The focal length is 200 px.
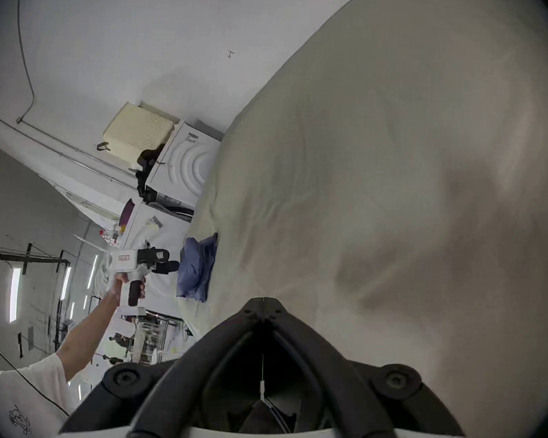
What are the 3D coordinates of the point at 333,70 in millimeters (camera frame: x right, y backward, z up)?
(120, -304, 291)

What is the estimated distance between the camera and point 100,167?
1.490 meters

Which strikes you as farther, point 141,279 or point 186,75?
point 186,75

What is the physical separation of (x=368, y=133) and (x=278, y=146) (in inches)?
8.69

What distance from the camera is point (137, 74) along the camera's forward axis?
0.906m

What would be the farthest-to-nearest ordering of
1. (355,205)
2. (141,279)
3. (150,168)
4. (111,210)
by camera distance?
(111,210) > (150,168) > (141,279) > (355,205)

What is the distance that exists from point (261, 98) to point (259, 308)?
0.924 m

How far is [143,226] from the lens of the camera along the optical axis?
93.0 cm

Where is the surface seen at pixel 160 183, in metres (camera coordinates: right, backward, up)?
(-0.679, -1.038, 0.211)

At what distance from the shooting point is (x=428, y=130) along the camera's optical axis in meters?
0.124

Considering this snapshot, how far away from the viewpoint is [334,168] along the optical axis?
0.215m

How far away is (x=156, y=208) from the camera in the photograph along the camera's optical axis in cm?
100.8

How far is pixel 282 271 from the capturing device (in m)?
0.229

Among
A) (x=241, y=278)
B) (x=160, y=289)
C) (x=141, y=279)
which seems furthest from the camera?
(x=160, y=289)

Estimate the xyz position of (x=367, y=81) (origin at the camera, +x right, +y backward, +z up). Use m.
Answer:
(0.132, -0.207, 0.188)

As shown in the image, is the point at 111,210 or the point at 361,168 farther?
the point at 111,210

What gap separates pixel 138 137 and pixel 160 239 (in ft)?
2.535

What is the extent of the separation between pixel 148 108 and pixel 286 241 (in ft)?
5.613

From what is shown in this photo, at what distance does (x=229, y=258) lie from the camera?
39.0 cm

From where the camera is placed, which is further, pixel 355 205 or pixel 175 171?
pixel 175 171

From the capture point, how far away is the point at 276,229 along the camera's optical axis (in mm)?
277

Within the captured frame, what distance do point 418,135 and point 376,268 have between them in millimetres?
120

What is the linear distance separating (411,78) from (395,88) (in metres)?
0.025
